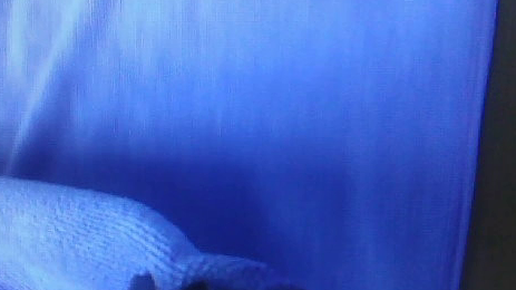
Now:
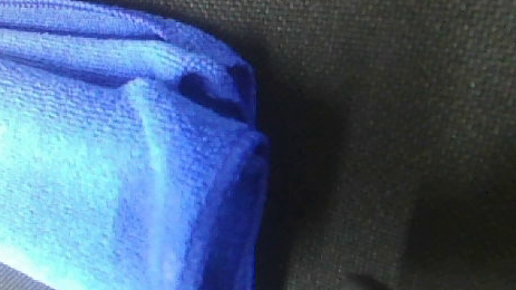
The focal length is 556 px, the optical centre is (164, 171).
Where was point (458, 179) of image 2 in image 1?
out of view
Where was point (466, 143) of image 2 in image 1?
out of view
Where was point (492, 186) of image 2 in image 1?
out of view
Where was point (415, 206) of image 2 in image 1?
out of view
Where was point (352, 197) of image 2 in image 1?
out of view
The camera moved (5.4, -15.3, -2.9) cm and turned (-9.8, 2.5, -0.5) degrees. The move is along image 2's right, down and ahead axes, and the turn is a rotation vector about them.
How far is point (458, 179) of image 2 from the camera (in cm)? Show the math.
Same point in image 1: out of view, so can't triangulate
Depth by eye ~ 12.1 cm
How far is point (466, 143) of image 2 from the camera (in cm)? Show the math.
Same point in image 1: out of view, so can't triangulate
Depth by eye ~ 11.8 cm
